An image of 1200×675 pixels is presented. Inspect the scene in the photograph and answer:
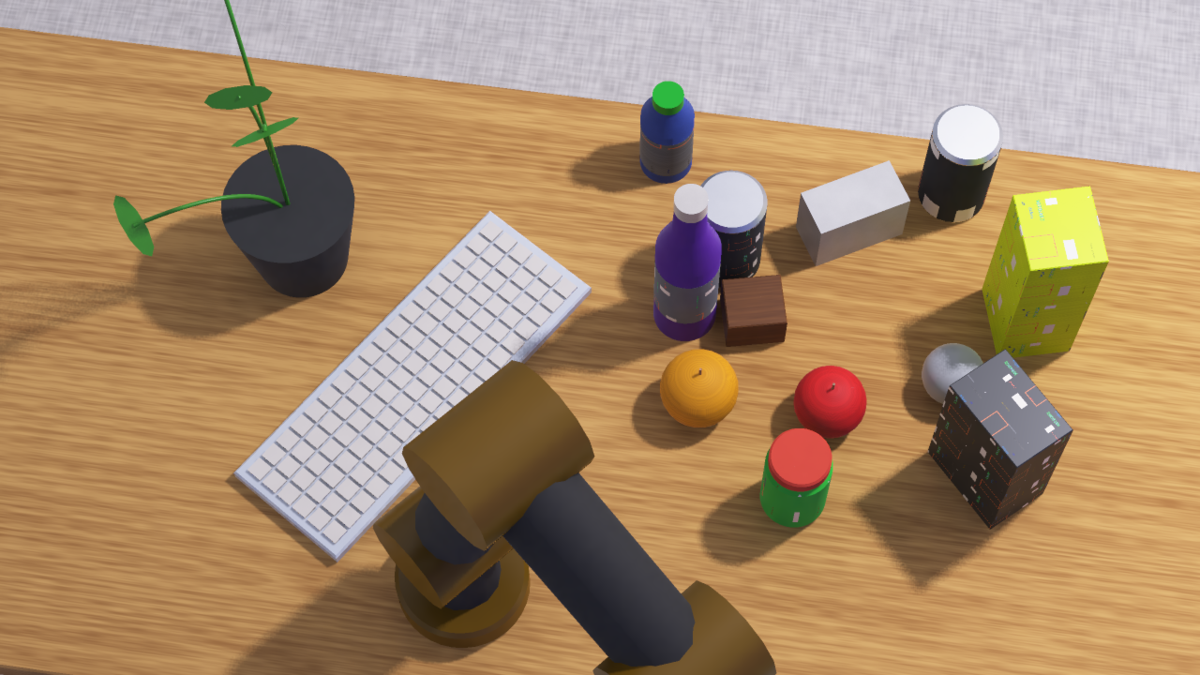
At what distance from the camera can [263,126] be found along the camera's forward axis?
1.900 m

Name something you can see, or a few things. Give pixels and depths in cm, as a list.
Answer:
- block (852, 213): 211.5 cm
- bottle (667, 134): 212.6 cm

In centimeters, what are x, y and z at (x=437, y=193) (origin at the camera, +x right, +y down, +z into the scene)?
(-16.0, -14.2, 220.7)

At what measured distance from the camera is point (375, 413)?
209.1 centimetres

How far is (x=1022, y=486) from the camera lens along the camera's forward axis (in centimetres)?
198.5

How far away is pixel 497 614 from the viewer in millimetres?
1989

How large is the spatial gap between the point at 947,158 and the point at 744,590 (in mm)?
442

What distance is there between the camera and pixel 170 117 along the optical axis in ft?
7.368

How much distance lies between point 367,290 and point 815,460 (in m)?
0.482

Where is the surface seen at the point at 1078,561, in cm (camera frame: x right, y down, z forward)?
(43.6, 20.4, 204.1)

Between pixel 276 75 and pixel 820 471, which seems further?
pixel 276 75

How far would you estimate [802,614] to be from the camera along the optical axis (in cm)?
202.3

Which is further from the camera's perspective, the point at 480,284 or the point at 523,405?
the point at 480,284

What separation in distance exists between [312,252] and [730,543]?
467 millimetres

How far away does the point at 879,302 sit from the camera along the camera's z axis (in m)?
2.152

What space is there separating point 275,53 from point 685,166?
3.427 feet

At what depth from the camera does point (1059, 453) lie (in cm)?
197.0

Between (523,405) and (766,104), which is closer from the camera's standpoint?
(523,405)
